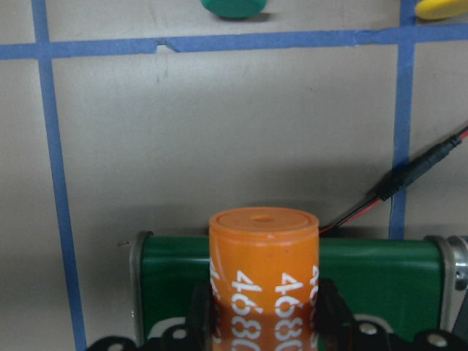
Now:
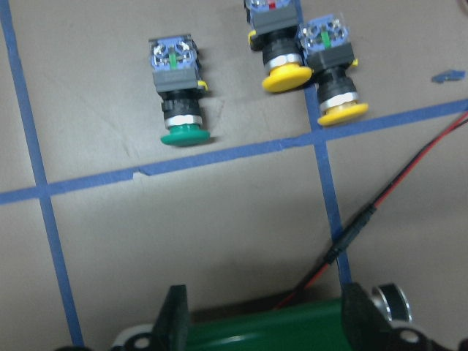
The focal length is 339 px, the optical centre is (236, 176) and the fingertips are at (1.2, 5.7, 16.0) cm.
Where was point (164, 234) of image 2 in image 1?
[184, 129]
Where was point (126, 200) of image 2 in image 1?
[143, 79]
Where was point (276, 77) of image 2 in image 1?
out of view
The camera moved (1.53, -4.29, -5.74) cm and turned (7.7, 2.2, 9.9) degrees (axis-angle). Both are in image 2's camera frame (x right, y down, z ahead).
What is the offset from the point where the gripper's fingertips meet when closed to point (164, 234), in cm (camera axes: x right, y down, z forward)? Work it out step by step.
Match in image 1: (184, 129)
Lens distortion: small
Without the rotation = (184, 129) rotated by (-7.7, -2.2, -9.9) degrees = (168, 185)
Parallax in y = 185 - 234 = -49 px
Pixels from centre = 185 - 176 = 9 px
Depth = (focal length * move down - pixels from centre * move ahead) / parallax = (339 * (-4.29) - 9 * (-5.74)) / (-49) = (-1454.31 - (-51.66)) / (-49) = -1402.65 / (-49) = 28.6 cm
Right of the camera = (x - centre x) * depth / focal length = (164 - 236) * 28.6 / 339 = -6.1 cm
Down from the camera = (y - centre y) * depth / focal length = (234 - 176) * 28.6 / 339 = 4.9 cm
Offset = (right, down, depth) - fingertips = (-6.1, 4.9, 28.6) - (1.2, 5.7, 16.0) = (-7.3, -0.8, 12.6) cm
Is that point where the fingertips would close? no
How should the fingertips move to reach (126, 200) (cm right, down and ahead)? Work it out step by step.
Match in image 1: (143, 79)
Lens distortion: small
Without the rotation = (143, 79) rotated by (-7.7, -2.2, -9.9) degrees = (120, 144)
Parallax in y = 144 - 200 = -56 px
Pixels from centre = 144 - 176 = -32 px
Depth = (focal length * move down - pixels from centre * move ahead) / parallax = (339 * (-4.29) - (-32) * (-5.74)) / (-56) = (-1454.31 - 183.68) / (-56) = -1637.99 / (-56) = 29.2 cm
Right of the camera = (x - centre x) * depth / focal length = (126 - 236) * 29.2 / 339 = -9.5 cm
Down from the camera = (y - centre y) * depth / focal length = (200 - 176) * 29.2 / 339 = 2.1 cm
Offset = (right, down, depth) - fingertips = (-9.5, 2.1, 29.2) - (1.2, 5.7, 16.0) = (-10.7, -3.6, 13.2) cm
Is that point where the fingertips would close? no
